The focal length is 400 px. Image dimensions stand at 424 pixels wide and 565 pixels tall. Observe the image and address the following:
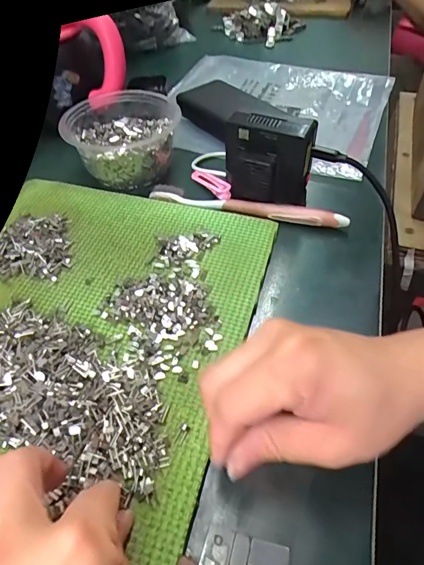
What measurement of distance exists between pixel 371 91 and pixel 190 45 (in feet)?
1.117

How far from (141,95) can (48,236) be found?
0.185 meters

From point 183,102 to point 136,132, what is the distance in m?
0.102

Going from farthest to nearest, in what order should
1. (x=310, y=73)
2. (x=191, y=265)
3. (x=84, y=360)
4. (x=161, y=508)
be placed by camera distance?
(x=310, y=73) → (x=191, y=265) → (x=84, y=360) → (x=161, y=508)

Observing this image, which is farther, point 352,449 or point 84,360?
point 84,360

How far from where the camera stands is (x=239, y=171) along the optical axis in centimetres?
38.0

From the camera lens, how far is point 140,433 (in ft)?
0.763

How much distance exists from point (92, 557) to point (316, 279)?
0.250 meters

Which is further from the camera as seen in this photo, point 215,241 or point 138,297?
point 215,241

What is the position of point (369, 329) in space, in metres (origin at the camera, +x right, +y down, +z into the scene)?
(0.116, 0.035, 0.295)

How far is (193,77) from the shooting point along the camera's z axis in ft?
1.948

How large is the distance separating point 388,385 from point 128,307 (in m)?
0.184

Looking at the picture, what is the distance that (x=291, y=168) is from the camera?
1.212 ft

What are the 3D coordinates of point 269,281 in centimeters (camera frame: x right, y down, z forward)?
(4.7, -0.1, 32.6)

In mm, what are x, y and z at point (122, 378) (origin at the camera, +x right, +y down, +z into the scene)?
(-58, 62, 258)

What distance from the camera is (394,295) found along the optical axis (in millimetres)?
396

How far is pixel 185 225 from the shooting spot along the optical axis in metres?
0.361

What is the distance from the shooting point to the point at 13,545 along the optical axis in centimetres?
13.3

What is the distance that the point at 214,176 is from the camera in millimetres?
411

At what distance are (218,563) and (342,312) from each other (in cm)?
18.8

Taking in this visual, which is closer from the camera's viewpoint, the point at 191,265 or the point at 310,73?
the point at 191,265

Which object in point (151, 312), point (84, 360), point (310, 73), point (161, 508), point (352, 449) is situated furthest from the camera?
point (310, 73)

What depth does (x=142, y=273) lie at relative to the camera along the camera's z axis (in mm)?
323
